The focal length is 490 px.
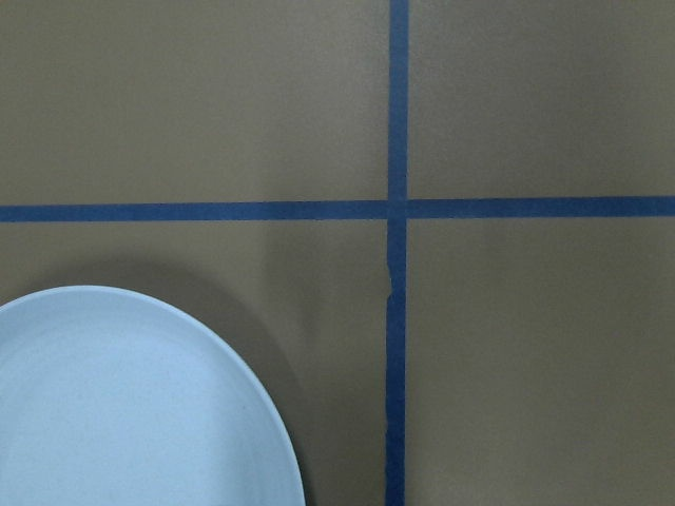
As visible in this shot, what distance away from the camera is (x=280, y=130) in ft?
0.86

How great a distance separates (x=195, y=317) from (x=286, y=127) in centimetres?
11.5

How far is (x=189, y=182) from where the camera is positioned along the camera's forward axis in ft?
0.89

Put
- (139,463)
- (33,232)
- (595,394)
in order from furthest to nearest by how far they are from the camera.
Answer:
(33,232) > (139,463) > (595,394)

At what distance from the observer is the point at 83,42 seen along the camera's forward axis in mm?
285

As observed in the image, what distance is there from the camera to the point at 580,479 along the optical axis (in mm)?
232

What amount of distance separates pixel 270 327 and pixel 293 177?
0.08m

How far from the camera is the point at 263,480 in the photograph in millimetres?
245

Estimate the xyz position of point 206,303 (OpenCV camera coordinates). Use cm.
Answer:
(-7.2, 2.8, 26.6)

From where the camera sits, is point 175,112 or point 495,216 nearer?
point 495,216

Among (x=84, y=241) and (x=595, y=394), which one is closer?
(x=595, y=394)

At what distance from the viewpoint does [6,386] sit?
0.887 ft

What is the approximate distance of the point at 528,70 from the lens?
0.25 metres

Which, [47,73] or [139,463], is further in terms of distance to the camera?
[47,73]

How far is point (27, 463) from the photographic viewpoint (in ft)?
0.89

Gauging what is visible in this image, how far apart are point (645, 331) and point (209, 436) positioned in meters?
0.22

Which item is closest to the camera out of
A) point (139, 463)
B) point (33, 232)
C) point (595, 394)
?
point (595, 394)

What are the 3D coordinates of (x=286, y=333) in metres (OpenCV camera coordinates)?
(-0.028, 0.043, 0.258)

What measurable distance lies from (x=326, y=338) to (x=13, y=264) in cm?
19.1

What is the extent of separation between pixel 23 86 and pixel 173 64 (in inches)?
3.76

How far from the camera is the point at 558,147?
242mm

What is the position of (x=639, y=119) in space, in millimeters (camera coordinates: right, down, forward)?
(147, -64, 237)

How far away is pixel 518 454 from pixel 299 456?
10.9 cm
